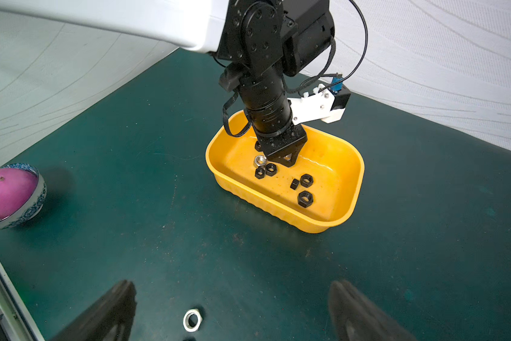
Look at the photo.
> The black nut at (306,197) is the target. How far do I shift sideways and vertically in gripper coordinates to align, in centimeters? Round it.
right: 14 cm and down: 11 cm
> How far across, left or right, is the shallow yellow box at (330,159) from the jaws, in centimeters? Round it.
right: 19 cm
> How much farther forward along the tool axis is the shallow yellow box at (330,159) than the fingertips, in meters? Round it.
0.30 m
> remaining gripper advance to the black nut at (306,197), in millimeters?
256 mm
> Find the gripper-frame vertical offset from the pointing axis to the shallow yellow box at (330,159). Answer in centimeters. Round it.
down: 6 cm
